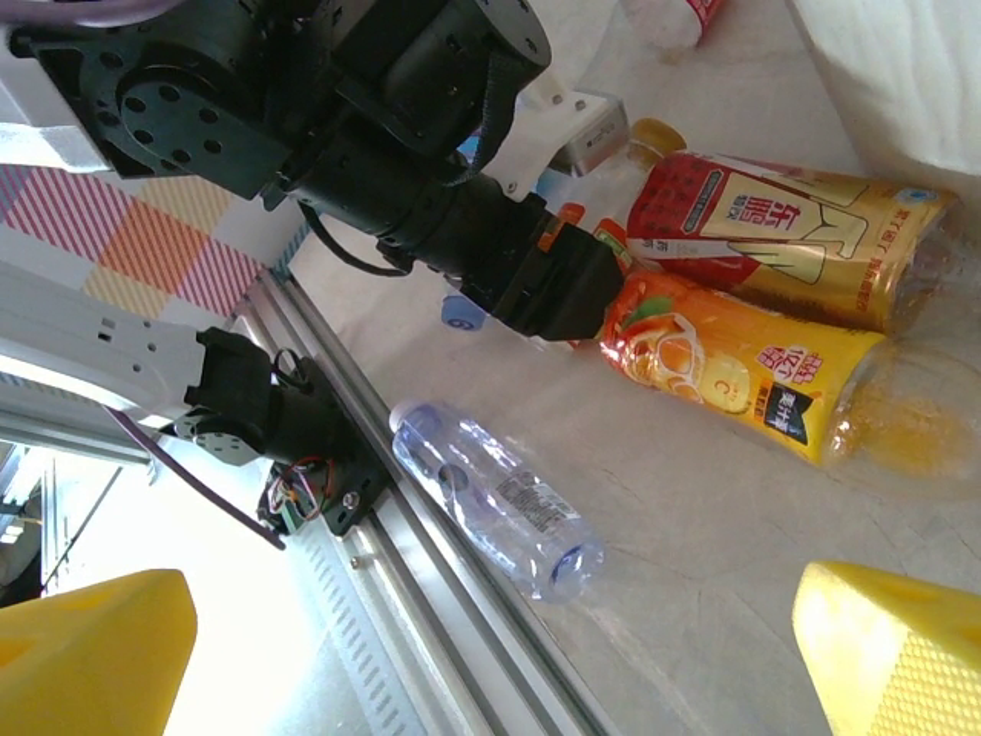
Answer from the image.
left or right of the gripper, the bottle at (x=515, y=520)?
Right

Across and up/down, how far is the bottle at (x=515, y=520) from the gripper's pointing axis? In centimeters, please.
1.5 cm to the right / 14.5 cm down

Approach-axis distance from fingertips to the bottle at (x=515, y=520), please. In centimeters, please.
Approx. 19.0 cm

